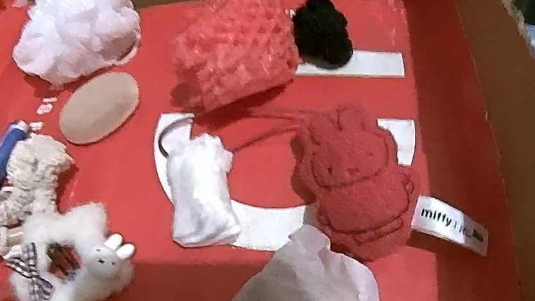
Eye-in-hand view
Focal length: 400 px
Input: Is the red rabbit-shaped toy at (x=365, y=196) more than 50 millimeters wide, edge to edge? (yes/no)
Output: No.
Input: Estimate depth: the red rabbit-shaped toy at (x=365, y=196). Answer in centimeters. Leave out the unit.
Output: 14.8
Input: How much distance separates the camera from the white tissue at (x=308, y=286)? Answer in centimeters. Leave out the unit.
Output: 14.2
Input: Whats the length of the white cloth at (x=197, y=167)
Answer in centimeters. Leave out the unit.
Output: 4.9
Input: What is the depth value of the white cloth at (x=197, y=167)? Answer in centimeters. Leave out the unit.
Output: 16.9
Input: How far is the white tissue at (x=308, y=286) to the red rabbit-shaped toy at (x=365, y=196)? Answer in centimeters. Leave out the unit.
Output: 4.0
